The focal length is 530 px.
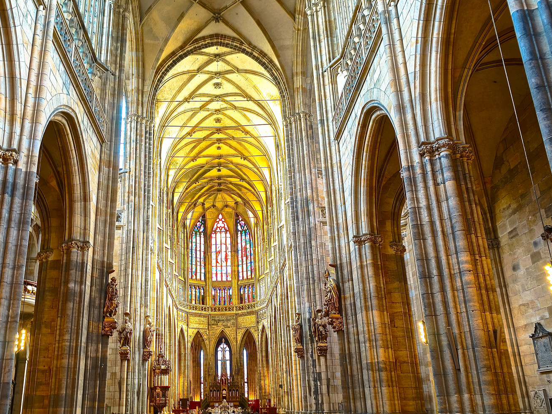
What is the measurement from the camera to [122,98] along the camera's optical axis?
1851cm

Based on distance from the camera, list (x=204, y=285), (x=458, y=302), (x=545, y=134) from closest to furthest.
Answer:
1. (x=545, y=134)
2. (x=458, y=302)
3. (x=204, y=285)

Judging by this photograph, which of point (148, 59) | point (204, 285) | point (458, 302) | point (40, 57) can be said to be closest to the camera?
point (458, 302)

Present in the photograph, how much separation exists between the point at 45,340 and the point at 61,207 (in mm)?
3779

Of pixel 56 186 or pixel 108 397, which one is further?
pixel 108 397

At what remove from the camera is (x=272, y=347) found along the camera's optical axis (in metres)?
39.4

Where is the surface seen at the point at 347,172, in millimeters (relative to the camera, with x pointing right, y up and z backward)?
(2125, 1046, -16177)

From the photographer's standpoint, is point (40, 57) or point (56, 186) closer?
point (40, 57)

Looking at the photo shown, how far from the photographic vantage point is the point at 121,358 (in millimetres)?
19602

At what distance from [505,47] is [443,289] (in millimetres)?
6720

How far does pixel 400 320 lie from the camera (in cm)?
1510

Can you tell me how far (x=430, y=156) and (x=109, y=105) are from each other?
37.0ft

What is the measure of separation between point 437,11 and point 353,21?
5.27m

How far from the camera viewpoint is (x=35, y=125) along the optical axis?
1029cm

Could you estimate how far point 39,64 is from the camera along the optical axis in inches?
418

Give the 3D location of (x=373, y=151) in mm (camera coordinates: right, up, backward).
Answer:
(2631, 1509, -14684)

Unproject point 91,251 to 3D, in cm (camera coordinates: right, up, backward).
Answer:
(-530, -129, -1464)

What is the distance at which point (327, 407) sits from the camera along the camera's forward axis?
1897 cm

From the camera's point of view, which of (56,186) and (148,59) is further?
(148,59)

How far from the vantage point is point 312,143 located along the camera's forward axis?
25.2 metres

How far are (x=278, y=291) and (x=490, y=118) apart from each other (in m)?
23.4

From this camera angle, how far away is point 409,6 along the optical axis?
11.0 meters

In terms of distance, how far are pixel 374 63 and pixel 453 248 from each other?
18.9 feet
